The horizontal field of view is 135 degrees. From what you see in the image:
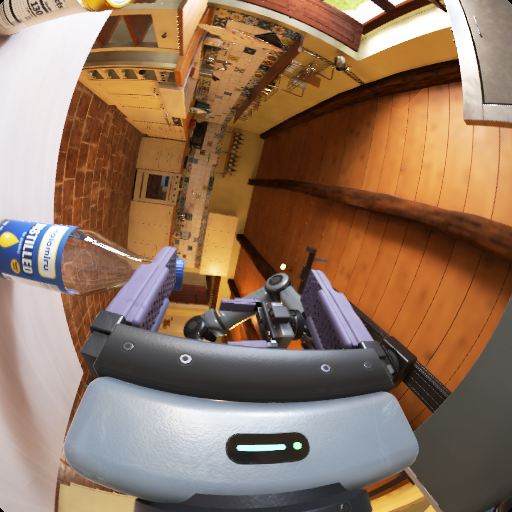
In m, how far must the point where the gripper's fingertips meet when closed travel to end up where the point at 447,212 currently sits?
1.224

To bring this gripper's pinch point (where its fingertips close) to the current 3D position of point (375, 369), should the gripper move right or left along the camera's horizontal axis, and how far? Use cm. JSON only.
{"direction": "right", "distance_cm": 5.2}

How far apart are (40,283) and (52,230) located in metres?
0.051

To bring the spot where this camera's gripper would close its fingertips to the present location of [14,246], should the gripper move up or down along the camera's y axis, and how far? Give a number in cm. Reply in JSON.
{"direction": "up", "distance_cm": 2.3}

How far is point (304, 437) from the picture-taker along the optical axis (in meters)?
0.037

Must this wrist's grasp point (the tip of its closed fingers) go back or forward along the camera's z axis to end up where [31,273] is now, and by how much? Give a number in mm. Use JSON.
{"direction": "back", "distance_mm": 33}

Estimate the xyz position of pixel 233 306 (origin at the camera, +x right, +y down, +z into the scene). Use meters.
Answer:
(-0.048, 0.107, 0.448)

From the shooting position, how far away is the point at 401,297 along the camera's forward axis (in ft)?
3.873

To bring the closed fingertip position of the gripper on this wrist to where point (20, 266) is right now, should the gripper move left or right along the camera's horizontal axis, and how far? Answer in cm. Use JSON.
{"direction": "left", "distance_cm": 20.6}

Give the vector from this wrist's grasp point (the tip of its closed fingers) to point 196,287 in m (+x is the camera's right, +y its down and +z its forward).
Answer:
(-1.830, 0.959, 6.324)

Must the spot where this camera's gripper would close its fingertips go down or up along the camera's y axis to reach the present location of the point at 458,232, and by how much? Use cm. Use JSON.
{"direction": "up", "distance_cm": 13.1}

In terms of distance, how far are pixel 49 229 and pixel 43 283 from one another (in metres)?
0.050

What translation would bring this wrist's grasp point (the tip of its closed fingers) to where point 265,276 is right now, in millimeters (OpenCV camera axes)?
(144, 276, 2906)

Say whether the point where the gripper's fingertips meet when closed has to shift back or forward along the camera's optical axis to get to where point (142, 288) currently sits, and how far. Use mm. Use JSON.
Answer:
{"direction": "back", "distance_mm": 61}

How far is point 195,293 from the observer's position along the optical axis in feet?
20.084

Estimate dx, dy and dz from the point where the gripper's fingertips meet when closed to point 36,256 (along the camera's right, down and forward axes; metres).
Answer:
(-0.183, -0.014, -0.033)

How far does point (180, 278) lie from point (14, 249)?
175mm

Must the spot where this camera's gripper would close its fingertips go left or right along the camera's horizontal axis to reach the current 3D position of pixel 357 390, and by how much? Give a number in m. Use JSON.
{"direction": "right", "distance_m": 0.041}

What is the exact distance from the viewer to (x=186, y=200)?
4.330 metres

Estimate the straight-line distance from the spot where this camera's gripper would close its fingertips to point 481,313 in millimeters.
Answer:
1283
